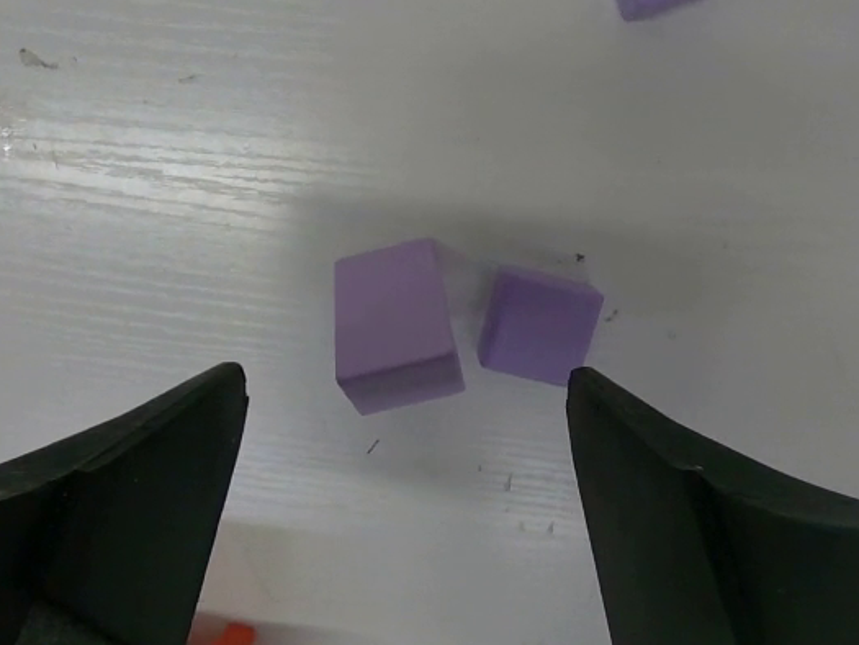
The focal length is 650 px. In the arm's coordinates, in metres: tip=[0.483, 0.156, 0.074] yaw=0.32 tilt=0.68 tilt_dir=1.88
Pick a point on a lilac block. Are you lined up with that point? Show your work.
Lilac block: at (393, 338)
Going straight down, the gripper lands at: (404, 368)
Error right in the picture ≈ -0.003 m
Error up in the picture ≈ 0.006 m
Picture right, in the arm's axes = (cos(yaw), sin(yaw)) = (cos(0.32), sin(0.32)) = (0.949, 0.315)
Picture up, in the arm's axes = (-sin(yaw), cos(yaw)) = (-0.315, 0.949)
Move = error right × picture right + error up × picture up = -0.003 × (0.949, 0.315) + 0.006 × (-0.315, 0.949) = (-0.005, 0.005) m
New position = tip + move = (0.483, 0.156) + (-0.005, 0.005) = (0.478, 0.161) m
Length of the move = √((-0.005)² + 0.005²) = 0.007 m
Lined up (within 0.02 m)? 0.007 < 0.02, so yes
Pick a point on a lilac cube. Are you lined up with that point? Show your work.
Lilac cube: at (542, 316)
Going straight down, the gripper lands at: (404, 368)
Error right in the picture ≈ 0.039 m
Error up in the picture ≈ 0.006 m
Picture right, in the arm's axes = (cos(yaw), sin(yaw)) = (cos(0.32), sin(0.32)) = (0.949, 0.315)
Picture up, in the arm's axes = (-sin(yaw), cos(yaw)) = (-0.315, 0.949)
Move = error right × picture right + error up × picture up = 0.039 × (0.949, 0.315) + 0.006 × (-0.315, 0.949) = (0.035, 0.018) m
New position = tip + move = (0.483, 0.156) + (0.035, 0.018) = (0.518, 0.174) m
Length of the move = √(0.035² + 0.018²) = 0.039 m
Lined up (within 0.02 m)? 0.039 ≥ 0.02, so no
